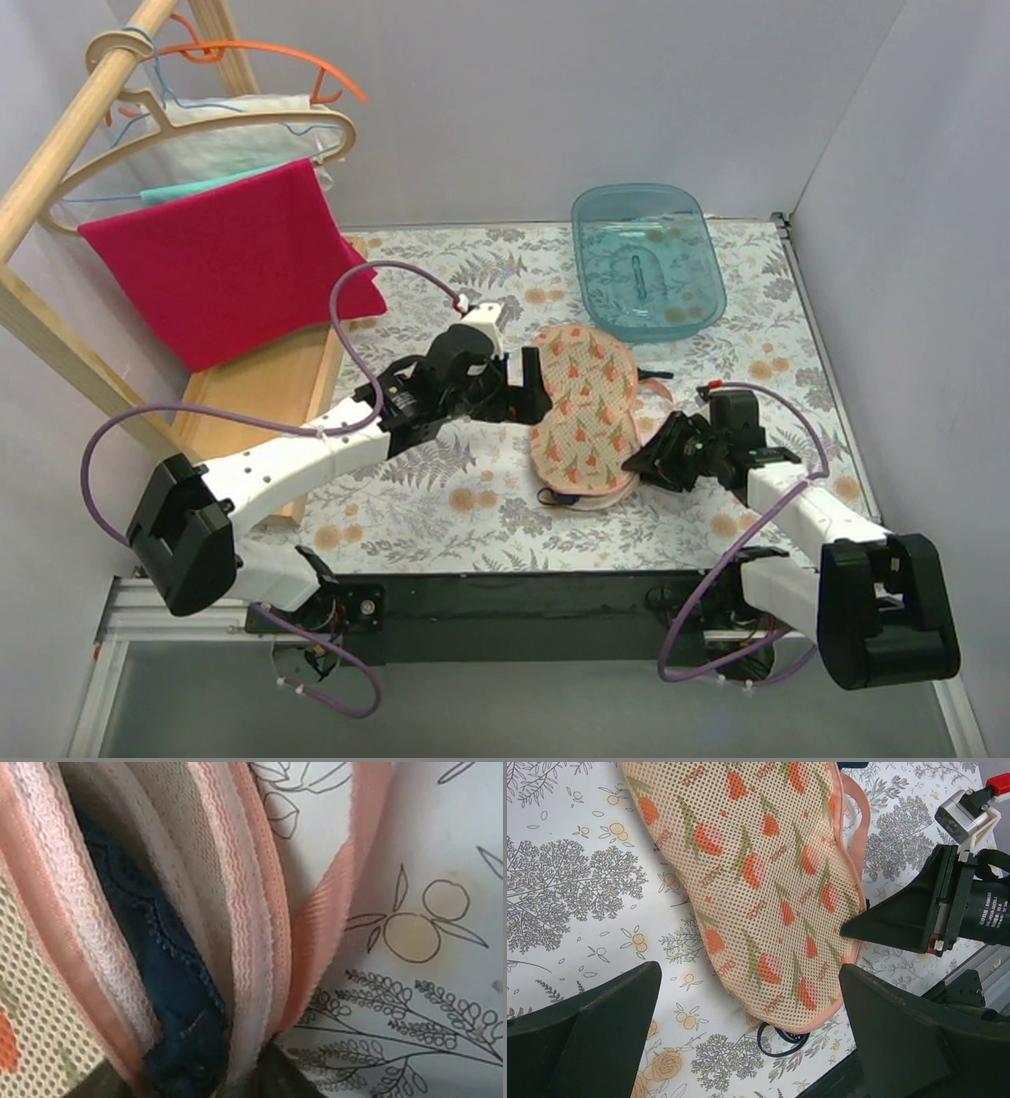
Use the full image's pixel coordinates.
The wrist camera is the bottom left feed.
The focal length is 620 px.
The distance from the fingertips to the navy bra at (157, 970) is 30 millimeters.
